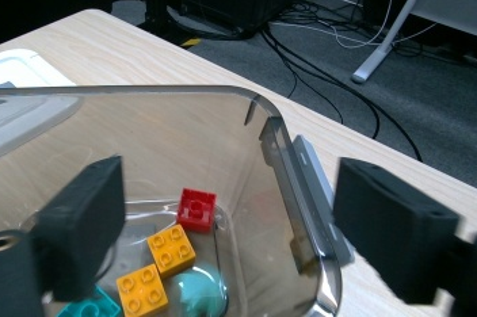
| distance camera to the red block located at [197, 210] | 269 millimetres |
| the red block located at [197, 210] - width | 31 millimetres |
